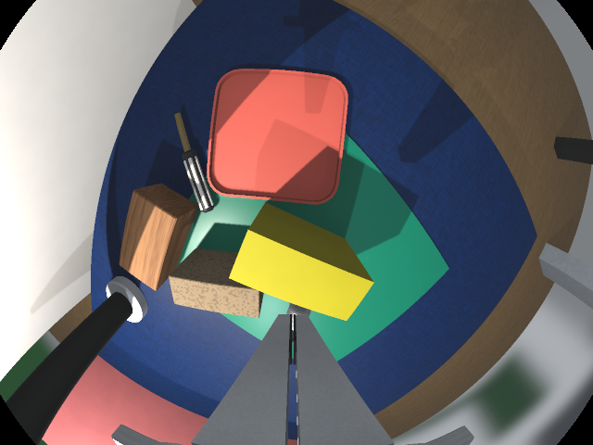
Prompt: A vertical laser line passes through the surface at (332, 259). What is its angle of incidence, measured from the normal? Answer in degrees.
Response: 90 degrees

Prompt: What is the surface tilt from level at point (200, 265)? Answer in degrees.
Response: 90 degrees

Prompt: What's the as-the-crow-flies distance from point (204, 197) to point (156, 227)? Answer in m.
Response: 0.066 meters

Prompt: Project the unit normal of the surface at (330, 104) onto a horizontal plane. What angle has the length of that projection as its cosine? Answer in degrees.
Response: 90 degrees

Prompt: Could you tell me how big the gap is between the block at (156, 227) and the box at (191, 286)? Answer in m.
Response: 0.017 meters

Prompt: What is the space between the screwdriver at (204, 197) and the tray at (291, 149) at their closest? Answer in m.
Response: 0.004 meters

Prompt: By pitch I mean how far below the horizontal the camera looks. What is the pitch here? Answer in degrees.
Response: 74 degrees

